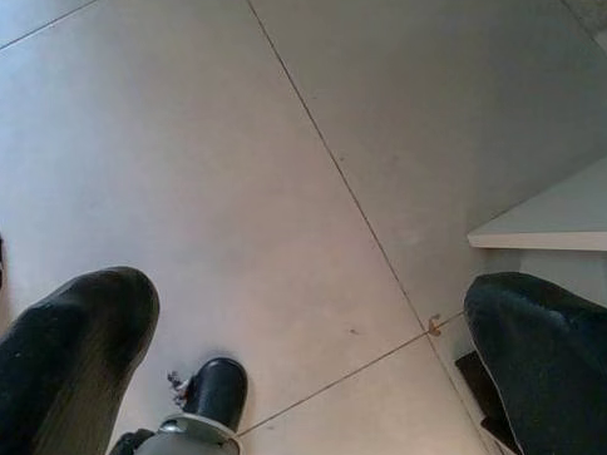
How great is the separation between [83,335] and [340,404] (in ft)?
2.069

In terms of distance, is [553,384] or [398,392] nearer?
[553,384]

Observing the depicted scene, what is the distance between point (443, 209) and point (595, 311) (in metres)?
0.629

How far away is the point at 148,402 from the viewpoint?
2.143 ft

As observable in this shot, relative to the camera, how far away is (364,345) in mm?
668

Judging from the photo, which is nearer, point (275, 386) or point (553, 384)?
point (553, 384)

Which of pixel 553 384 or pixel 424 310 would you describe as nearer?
pixel 553 384

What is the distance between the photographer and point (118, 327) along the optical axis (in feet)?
0.277

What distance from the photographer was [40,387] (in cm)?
6.0

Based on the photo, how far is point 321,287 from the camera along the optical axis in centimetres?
66.9

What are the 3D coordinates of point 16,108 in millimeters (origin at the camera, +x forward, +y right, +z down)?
(657, -378, -157)

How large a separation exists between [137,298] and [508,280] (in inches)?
2.72

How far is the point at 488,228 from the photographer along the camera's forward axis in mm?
638

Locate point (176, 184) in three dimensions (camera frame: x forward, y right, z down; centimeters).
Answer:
(66.5, -16.7, -5.5)

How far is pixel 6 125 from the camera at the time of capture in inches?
25.80

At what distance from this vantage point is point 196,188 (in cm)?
66.5

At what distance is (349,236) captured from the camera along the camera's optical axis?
675 millimetres

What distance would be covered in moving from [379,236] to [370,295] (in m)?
0.078

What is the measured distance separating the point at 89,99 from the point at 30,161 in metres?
0.112

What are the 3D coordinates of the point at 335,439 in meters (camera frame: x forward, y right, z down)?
(0.656, 0.041, 0.274)

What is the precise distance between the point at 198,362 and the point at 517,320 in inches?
24.32
